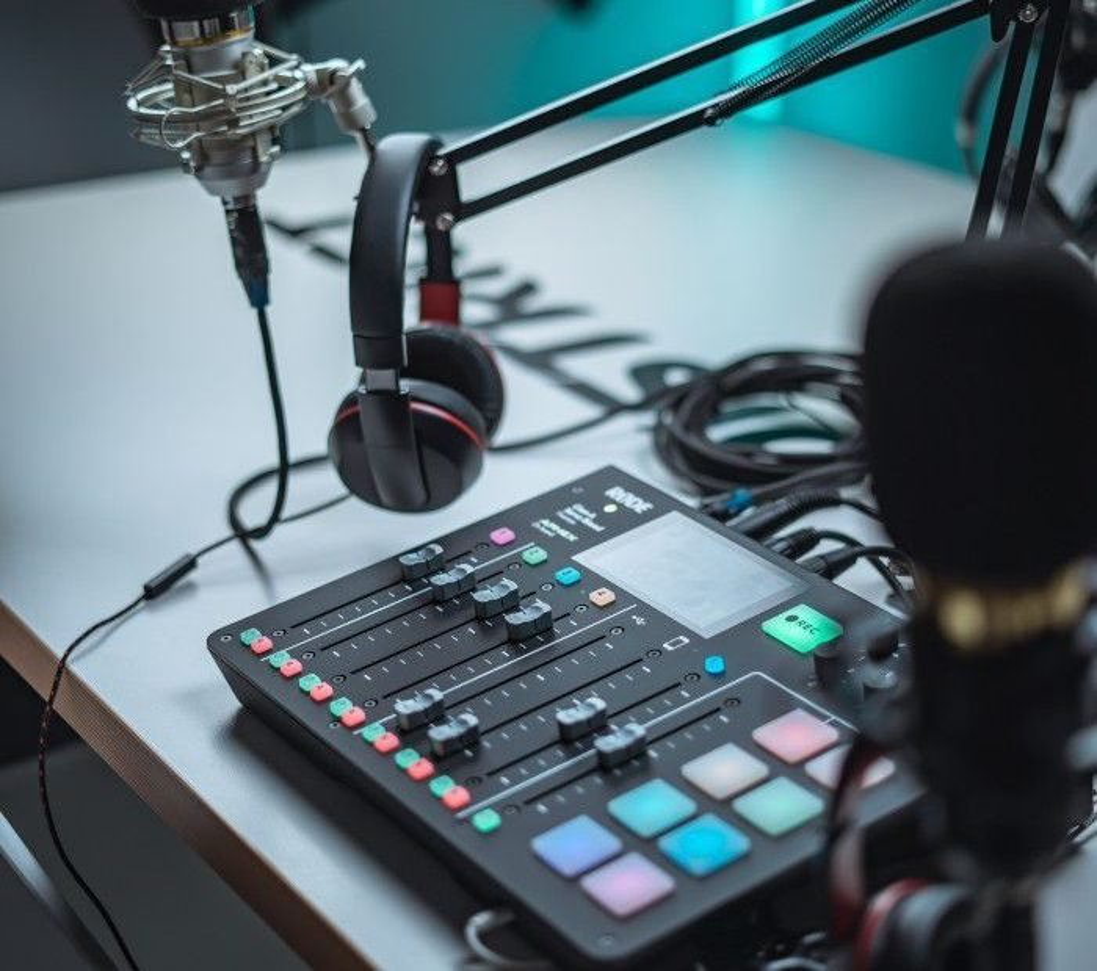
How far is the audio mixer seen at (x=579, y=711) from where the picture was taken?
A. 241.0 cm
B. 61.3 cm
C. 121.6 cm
C
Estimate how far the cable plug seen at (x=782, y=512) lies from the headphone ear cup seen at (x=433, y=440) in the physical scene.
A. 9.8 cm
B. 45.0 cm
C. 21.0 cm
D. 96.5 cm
C
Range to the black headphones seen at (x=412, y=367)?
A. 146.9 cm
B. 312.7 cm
A
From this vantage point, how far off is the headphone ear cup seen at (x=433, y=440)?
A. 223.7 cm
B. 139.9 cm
B
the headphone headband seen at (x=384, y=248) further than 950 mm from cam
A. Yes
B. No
A
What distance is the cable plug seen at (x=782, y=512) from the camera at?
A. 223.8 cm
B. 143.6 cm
B
